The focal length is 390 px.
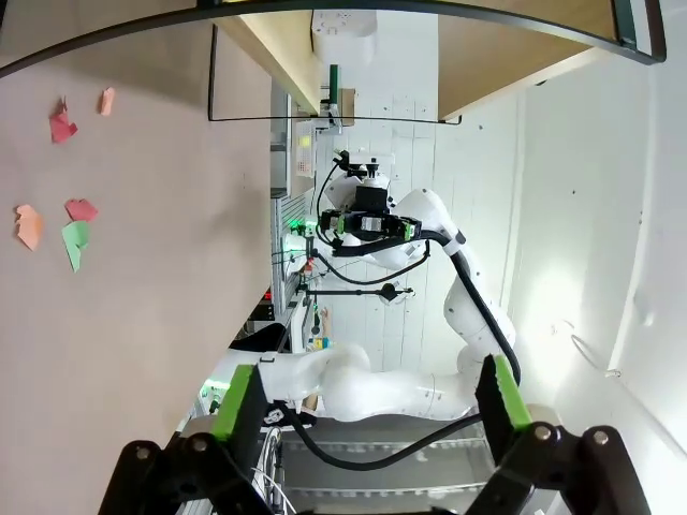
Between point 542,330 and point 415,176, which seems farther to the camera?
point 415,176

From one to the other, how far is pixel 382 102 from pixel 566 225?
76.32 inches

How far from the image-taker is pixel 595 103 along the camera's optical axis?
2103 millimetres

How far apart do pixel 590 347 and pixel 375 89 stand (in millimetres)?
2803

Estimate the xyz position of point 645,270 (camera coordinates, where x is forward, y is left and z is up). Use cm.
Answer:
(170.1, -168.0, -4.2)

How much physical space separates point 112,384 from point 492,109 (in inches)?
146.20

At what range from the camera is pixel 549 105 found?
273.1cm

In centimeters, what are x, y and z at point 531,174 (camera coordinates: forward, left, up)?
(316.0, -169.4, 80.1)

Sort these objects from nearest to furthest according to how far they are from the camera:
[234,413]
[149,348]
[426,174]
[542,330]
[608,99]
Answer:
[234,413]
[149,348]
[608,99]
[542,330]
[426,174]

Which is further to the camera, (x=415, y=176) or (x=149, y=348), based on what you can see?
(x=415, y=176)

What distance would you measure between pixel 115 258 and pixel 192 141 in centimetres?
22.0

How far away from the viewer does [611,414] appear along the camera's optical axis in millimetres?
1902

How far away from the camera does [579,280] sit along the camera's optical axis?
2.428m

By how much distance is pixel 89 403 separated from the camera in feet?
0.848

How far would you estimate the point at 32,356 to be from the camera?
197mm

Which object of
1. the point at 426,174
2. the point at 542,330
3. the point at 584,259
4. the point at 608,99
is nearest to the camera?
the point at 608,99

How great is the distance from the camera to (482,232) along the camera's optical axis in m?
3.560

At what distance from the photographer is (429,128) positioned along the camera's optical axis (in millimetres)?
3391

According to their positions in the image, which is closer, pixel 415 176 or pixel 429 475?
pixel 429 475

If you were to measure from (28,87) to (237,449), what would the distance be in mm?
253

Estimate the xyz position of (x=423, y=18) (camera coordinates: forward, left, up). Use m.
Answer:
(3.106, -0.751, 2.302)

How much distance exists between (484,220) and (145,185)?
3.546 meters

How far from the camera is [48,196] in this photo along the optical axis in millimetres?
214
